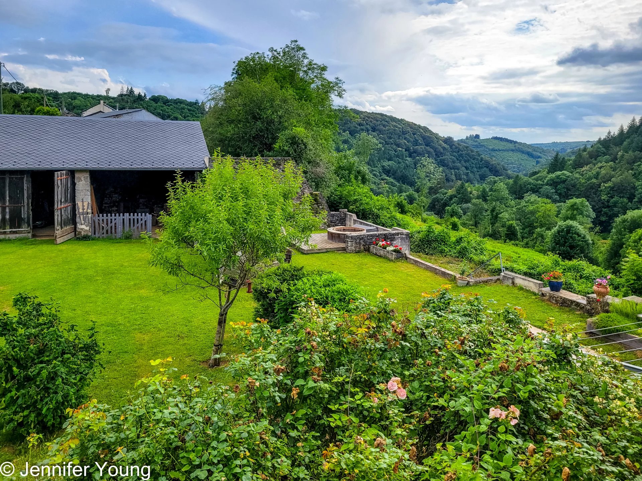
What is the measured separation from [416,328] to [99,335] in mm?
6606

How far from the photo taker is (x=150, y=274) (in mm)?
12406

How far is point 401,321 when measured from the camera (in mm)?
4484

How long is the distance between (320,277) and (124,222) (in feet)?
39.3

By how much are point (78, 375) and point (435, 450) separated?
440 cm

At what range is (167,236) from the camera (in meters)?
6.87

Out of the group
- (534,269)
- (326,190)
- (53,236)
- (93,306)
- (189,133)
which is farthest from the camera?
(326,190)

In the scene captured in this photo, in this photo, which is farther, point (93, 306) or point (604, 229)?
point (604, 229)

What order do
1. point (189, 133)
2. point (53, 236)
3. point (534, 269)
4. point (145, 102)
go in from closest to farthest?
point (534, 269) → point (53, 236) → point (189, 133) → point (145, 102)

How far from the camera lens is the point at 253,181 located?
6809mm

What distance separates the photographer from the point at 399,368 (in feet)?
12.8

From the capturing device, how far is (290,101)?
2728 cm

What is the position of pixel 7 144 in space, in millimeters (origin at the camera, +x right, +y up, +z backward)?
(-12209, 3748, -16484)

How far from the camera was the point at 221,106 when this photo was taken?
1165 inches

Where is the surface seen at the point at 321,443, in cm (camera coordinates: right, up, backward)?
(0, -152, -316)

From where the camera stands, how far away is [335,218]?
21719 mm

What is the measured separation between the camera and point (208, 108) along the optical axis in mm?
33719

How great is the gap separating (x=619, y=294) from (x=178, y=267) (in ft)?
37.2

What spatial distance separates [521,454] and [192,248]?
5622 millimetres

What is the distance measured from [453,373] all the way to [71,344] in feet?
16.1

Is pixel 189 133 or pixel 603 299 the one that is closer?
pixel 603 299

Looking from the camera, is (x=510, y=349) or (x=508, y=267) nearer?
(x=510, y=349)

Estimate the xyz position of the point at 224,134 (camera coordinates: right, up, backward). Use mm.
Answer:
(-5979, 6601, -26203)
